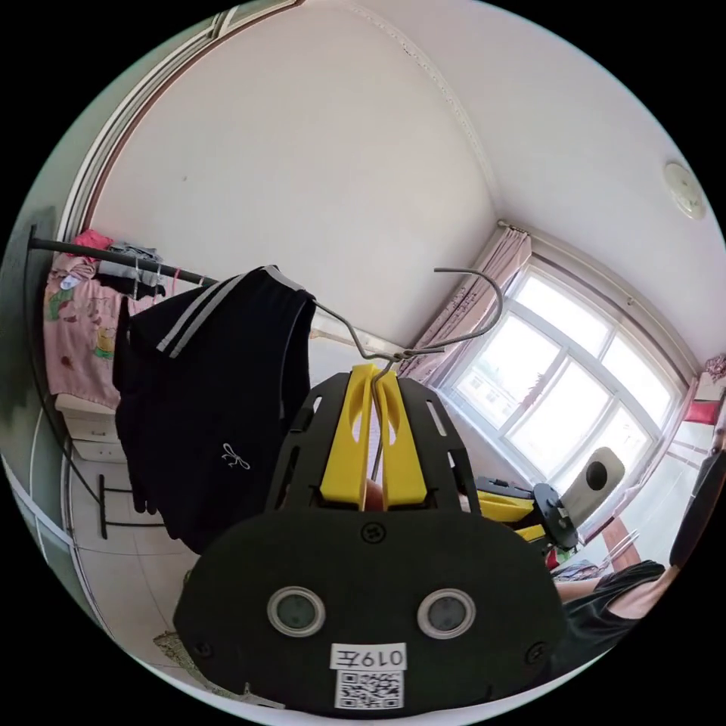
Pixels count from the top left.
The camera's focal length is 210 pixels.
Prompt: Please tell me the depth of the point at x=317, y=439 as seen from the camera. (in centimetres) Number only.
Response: 7.8

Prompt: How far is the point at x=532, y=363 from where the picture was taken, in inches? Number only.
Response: 74.0

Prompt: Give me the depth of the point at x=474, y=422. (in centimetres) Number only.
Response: 213.9

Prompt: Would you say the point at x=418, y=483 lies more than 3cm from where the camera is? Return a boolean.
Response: true

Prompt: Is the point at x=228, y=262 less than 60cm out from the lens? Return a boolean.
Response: false

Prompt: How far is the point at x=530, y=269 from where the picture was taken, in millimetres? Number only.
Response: 1860

